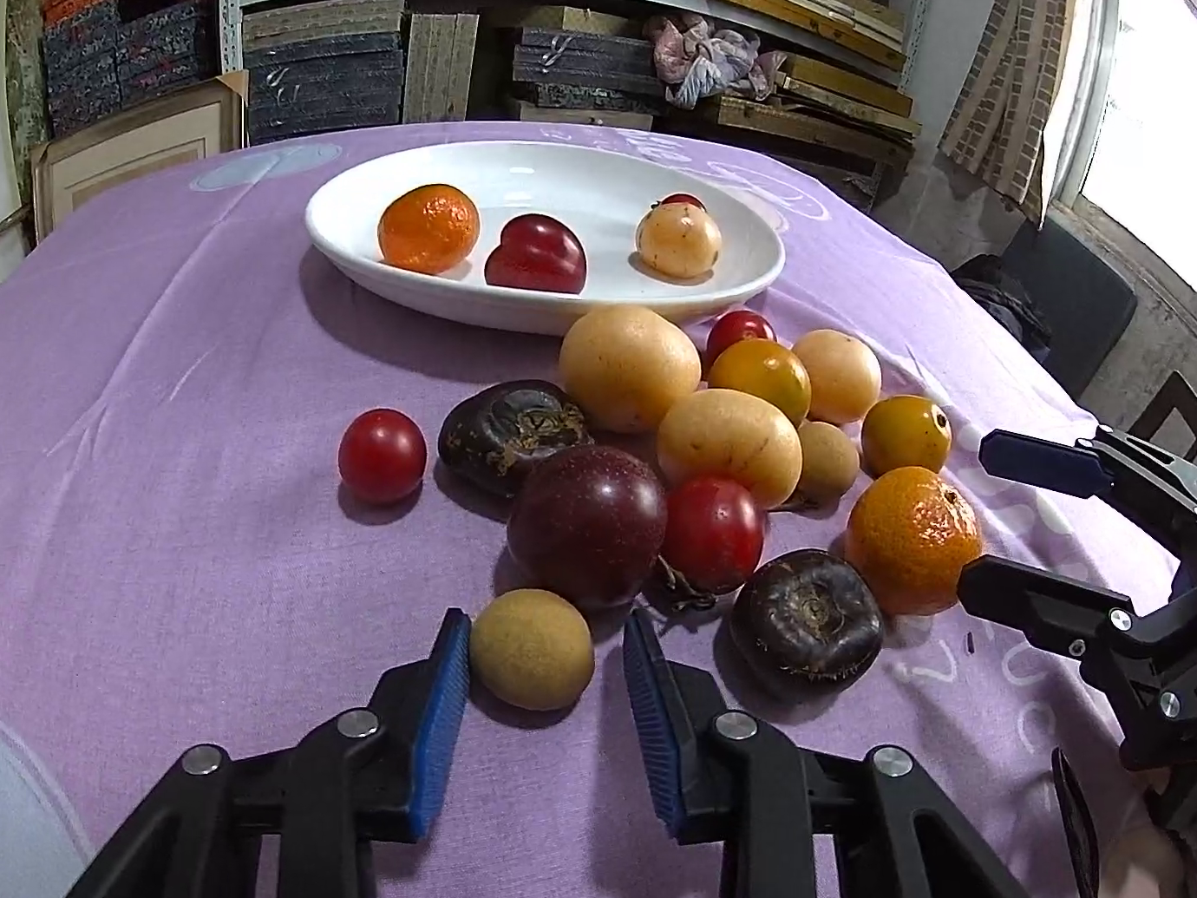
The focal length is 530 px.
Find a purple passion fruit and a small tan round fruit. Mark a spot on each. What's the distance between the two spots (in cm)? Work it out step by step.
Purple passion fruit: pixel (588, 523), depth ≈ 11.7 cm
Small tan round fruit: pixel (532, 648), depth ≈ 10.9 cm
Gap across the image ≈ 2.9 cm
Depth gap = 11.7 − 10.9 = 0.8 cm
Distance = √(gap across the image² + depth gap²) = √(2.9² + 0.8²) = 3.0 cm
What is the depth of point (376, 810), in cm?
6.2
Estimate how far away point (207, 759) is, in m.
0.064
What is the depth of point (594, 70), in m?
1.026
